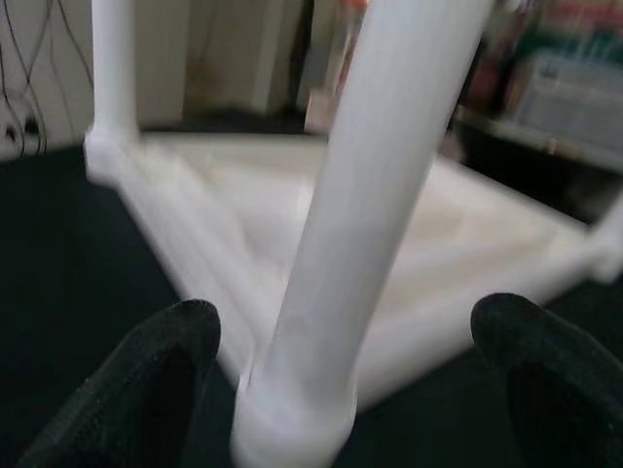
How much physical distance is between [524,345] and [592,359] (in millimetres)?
12

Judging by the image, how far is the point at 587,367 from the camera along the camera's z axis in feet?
0.22

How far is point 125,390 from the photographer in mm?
62

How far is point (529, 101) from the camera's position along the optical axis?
0.82 meters

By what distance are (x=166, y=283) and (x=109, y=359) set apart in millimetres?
226

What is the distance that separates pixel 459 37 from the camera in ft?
0.30

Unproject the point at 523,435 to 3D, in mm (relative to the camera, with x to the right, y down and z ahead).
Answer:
(43, 42, 80)

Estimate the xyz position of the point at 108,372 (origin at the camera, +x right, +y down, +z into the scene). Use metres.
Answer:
(-0.034, 0.023, 0.065)

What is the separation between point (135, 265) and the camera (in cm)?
29.4

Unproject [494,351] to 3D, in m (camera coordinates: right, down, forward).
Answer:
(0.042, 0.028, 0.090)

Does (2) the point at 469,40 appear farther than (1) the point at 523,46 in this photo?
No

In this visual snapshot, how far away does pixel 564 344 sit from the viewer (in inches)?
2.86

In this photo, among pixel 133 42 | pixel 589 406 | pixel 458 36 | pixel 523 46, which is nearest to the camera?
pixel 589 406

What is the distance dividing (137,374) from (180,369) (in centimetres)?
1.2

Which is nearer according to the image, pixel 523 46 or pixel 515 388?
pixel 515 388

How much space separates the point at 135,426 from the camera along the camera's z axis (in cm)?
6.3

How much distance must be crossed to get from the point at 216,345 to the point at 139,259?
0.762ft

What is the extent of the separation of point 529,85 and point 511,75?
48 millimetres

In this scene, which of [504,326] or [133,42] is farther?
[133,42]

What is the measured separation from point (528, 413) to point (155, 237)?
0.30m

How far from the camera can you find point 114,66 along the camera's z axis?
14.39 inches

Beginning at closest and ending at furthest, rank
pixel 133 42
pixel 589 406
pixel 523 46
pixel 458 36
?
pixel 589 406 < pixel 458 36 < pixel 133 42 < pixel 523 46

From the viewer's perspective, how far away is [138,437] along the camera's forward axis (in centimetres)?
6.4
